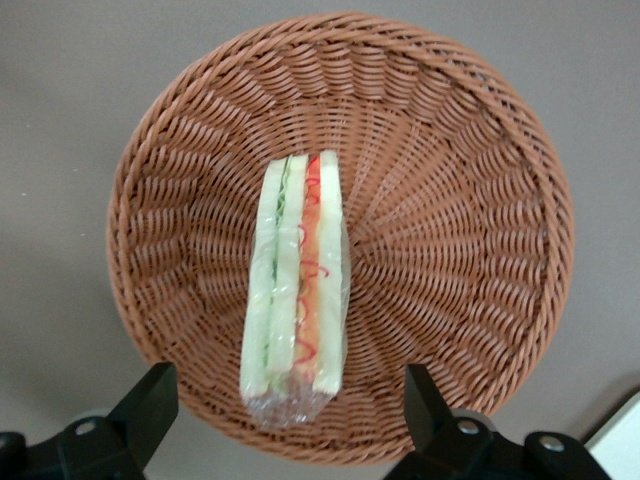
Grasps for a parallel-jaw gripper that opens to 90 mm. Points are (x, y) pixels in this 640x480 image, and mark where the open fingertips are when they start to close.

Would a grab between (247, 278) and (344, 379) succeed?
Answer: No

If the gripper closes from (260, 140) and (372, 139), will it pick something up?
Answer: No

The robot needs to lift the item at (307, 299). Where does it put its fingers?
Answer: [[236, 322], [354, 302]]

